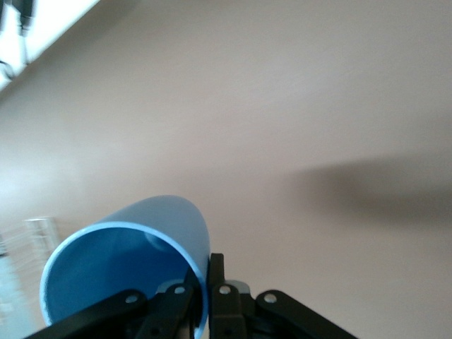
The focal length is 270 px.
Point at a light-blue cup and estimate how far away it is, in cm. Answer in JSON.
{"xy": [143, 247], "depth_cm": 22.0}
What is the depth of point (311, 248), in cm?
36.9
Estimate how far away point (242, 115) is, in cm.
37.5
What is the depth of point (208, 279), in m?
0.135
